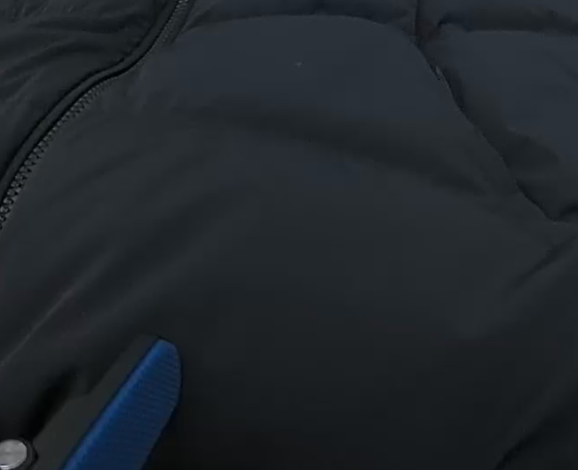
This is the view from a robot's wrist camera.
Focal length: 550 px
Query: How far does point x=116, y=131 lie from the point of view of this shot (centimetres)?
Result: 19.6
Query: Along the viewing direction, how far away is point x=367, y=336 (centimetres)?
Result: 13.2
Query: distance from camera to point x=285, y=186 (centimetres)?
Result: 16.5
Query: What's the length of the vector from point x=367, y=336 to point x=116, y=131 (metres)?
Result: 0.122
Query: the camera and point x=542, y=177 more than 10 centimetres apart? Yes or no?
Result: Yes.
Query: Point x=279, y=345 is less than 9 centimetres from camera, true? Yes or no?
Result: No.
